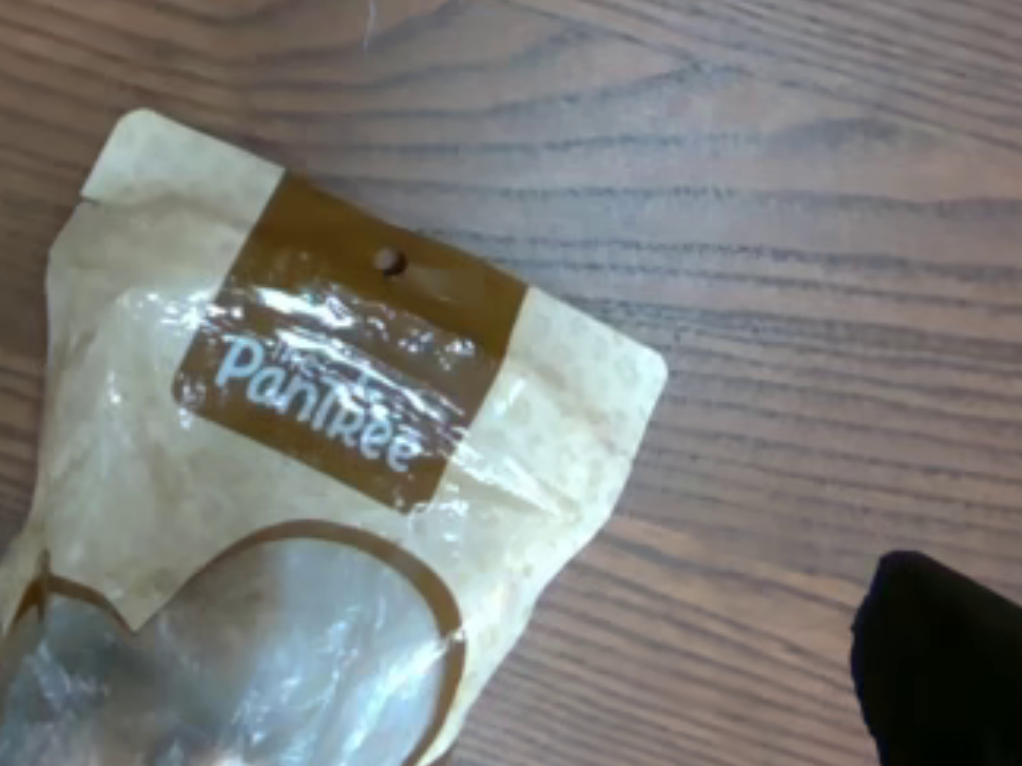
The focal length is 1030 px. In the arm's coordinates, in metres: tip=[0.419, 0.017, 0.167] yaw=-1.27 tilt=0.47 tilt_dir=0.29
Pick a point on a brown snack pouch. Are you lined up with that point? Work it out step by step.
Brown snack pouch: pixel (346, 422)
Going straight down, the gripper lands at: (352, 379)
Offset right in the image ≈ -0.001 m
Offset up in the image ≈ -0.010 m
Image right, in the arm's axes = (cos(yaw), sin(yaw)) = (cos(-1.27), sin(-1.27)) = (0.296, -0.955)
Image up, in the arm's axes = (-sin(yaw), cos(yaw)) = (0.955, 0.296)
Move = offset right · image right + offset up · image up = -0.001 · (0.296, -0.955) + (-0.010) · (0.955, 0.296) = (-0.010, -0.002) m
Target = tip + move = (0.419, 0.017) + (-0.010, -0.002) = (0.409, 0.015) m
Length of the move = √((-0.010)² + (-0.002)²) = 0.010 m
Lined up (within 0.02 m)? 0.010 < 0.02, so yes
